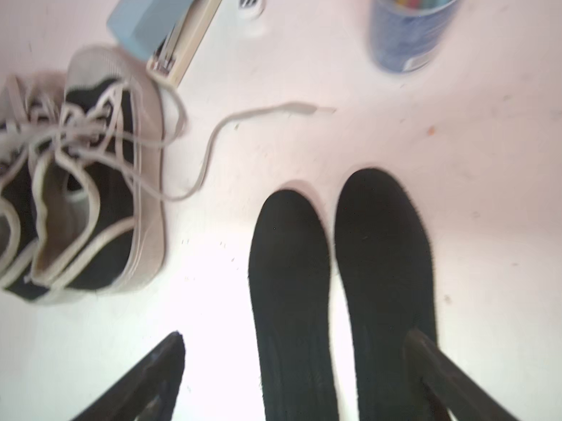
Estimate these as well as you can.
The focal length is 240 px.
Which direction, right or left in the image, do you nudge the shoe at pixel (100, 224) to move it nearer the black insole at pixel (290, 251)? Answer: right
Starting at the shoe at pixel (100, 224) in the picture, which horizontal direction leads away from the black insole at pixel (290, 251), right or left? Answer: left
